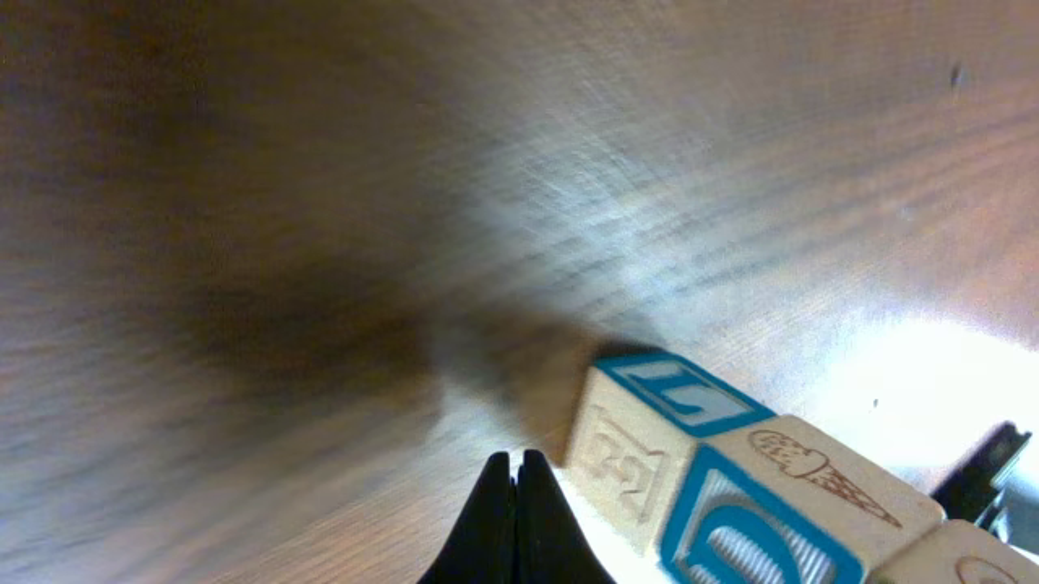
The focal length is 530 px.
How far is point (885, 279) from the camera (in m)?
0.198
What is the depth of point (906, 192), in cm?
18.0
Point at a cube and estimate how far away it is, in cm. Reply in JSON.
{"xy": [658, 404], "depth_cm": 10.5}
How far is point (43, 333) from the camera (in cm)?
6.2
